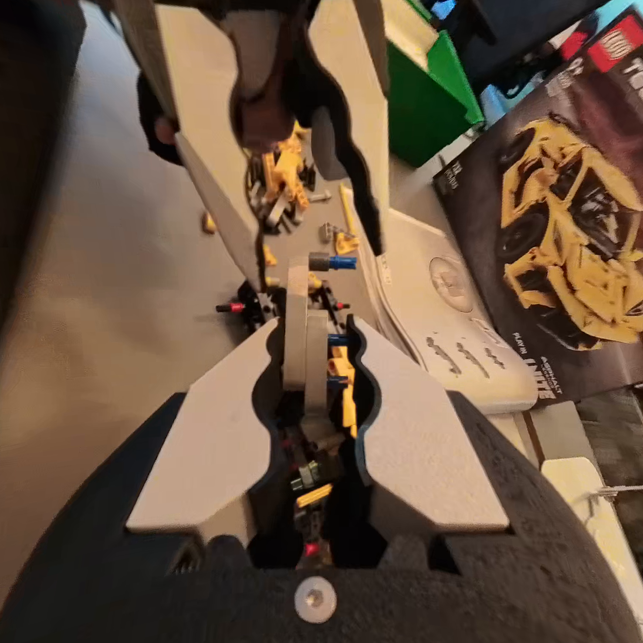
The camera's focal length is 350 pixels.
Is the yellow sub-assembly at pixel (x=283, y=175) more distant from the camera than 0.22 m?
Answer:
Yes.
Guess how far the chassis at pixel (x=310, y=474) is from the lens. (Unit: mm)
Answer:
215 mm.
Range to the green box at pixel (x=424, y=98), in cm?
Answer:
47.1 cm.
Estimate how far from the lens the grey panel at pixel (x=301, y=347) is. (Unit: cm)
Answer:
12.7 cm.
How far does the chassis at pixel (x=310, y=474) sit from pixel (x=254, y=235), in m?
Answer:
0.151 m.
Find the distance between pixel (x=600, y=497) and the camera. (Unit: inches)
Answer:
17.3 in.
